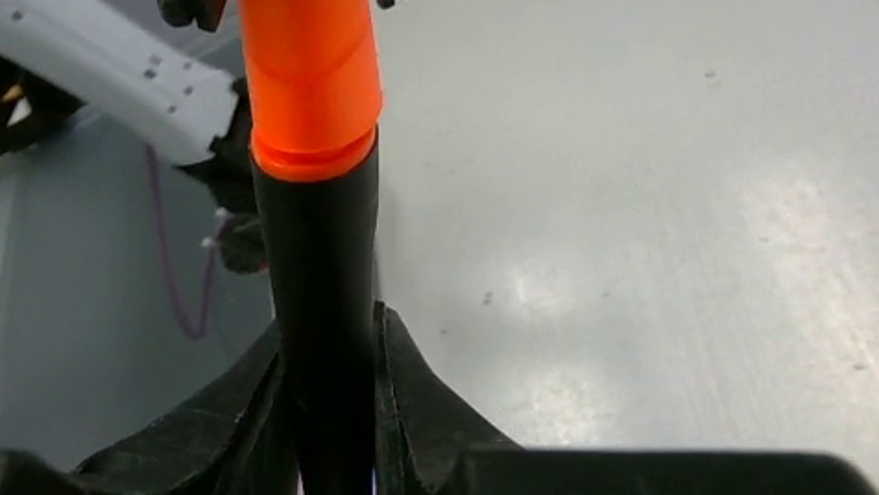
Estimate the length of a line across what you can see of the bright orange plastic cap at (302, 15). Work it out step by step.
True size: about 1.4 cm
Edge pixels: (243, 23), (368, 7)
Apparent size = sqrt((368 - 243)^2 + (23 - 7)^2) = 126 px
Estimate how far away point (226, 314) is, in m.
0.652
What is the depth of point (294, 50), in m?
0.081
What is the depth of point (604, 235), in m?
0.494
